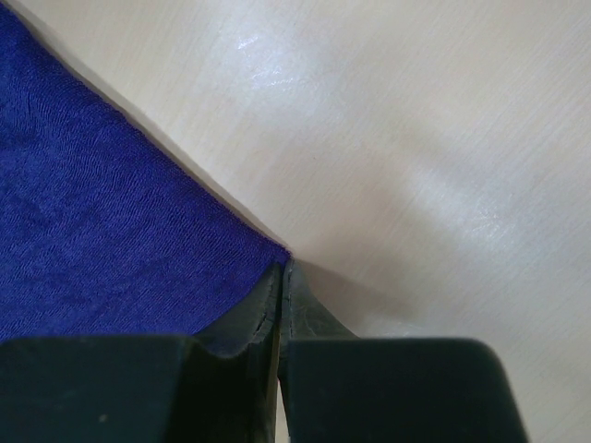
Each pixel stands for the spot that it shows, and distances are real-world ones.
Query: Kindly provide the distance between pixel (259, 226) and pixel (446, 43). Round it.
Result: 10 centimetres
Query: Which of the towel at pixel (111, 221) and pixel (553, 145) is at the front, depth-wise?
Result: Pixel (553, 145)
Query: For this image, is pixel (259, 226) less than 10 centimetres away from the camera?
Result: No
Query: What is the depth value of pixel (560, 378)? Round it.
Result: 14 centimetres
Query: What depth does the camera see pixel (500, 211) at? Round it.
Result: 13 centimetres
